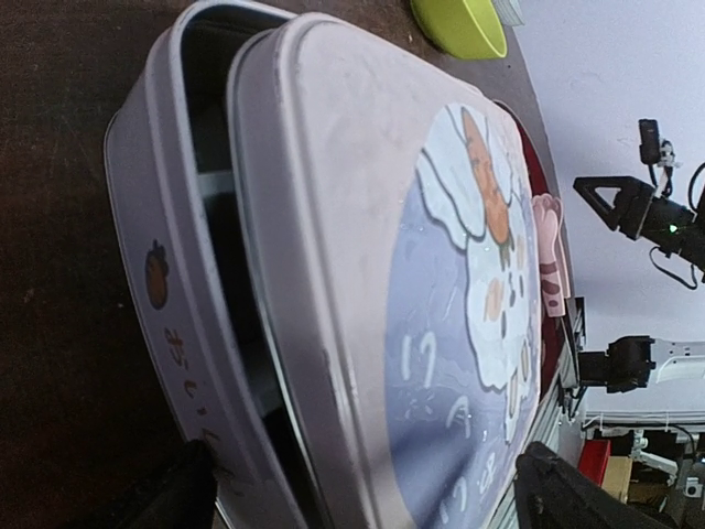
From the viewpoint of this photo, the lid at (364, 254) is 2.6 inches away.
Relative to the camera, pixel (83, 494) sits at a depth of 2.9 inches.
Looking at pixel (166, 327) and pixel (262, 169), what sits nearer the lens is pixel (262, 169).
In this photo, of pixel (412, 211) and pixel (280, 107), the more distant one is pixel (412, 211).
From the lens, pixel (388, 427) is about 2.8 inches away.
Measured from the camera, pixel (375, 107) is 2.8 inches away.
